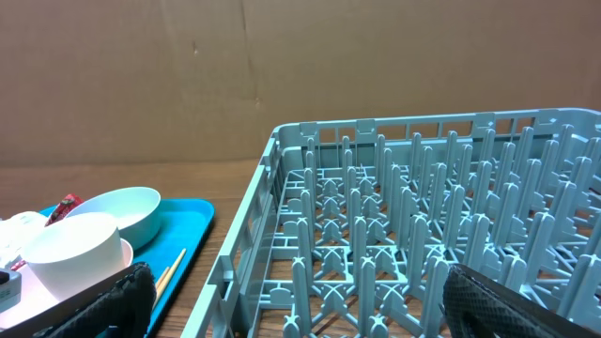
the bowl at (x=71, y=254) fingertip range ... 25.8 cm
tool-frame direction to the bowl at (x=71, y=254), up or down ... down
